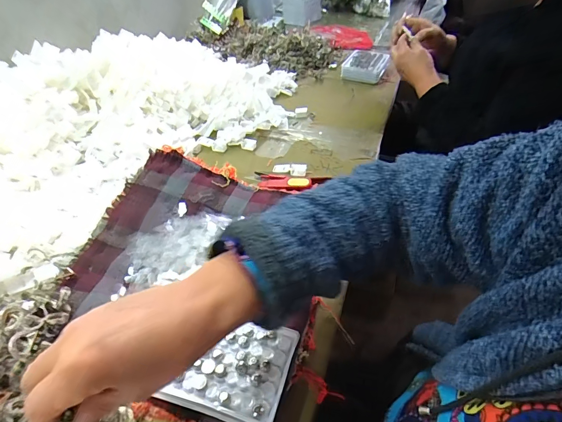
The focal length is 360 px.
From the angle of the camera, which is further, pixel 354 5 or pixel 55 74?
pixel 354 5

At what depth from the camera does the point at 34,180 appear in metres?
0.539

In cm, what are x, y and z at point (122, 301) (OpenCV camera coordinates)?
(-10.6, 6.0, 23.8)

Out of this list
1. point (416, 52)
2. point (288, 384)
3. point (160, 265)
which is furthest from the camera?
point (416, 52)

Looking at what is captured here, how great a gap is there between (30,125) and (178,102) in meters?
0.254

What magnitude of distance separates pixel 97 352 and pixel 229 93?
631 mm

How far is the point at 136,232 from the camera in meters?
0.467

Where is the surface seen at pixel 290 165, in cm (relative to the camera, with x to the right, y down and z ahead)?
(1.7, -7.6, 59.9)

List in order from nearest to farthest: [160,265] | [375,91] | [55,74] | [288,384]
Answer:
[288,384], [160,265], [55,74], [375,91]

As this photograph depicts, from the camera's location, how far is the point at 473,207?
0.253m

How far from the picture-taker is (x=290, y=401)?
0.333 metres

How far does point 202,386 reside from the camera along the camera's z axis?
1.046ft

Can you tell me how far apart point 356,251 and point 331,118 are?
1.784ft

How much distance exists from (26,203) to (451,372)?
1.859ft

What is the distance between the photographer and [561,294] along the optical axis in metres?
0.201

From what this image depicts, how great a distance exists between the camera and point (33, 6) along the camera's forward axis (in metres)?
0.667

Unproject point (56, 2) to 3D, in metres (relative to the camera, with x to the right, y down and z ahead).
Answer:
(-0.454, -0.423, 0.722)

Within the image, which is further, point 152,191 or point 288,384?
point 152,191

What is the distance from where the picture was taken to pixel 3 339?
32.9 centimetres

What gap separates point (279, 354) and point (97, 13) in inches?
34.76

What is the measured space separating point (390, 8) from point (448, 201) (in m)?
1.432

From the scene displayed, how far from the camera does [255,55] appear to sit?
100.6cm

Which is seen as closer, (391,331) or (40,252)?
(40,252)
